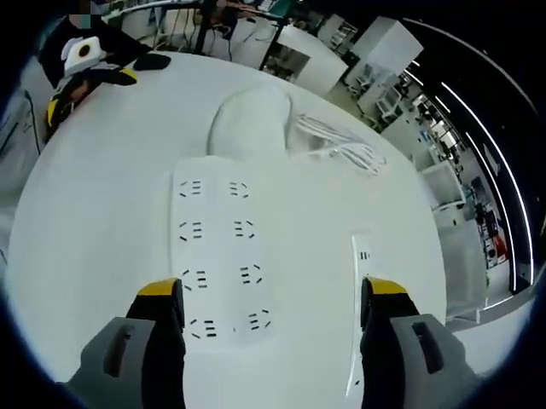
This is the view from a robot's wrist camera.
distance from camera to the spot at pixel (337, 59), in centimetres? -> 138.1 centimetres.
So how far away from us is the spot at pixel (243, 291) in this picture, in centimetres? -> 14.9 centimetres.
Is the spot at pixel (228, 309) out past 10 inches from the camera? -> No.
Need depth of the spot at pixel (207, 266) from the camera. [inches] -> 5.9 inches.
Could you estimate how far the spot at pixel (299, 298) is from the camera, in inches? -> 7.7 inches.
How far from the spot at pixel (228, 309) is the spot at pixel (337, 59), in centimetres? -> 220.2 centimetres.
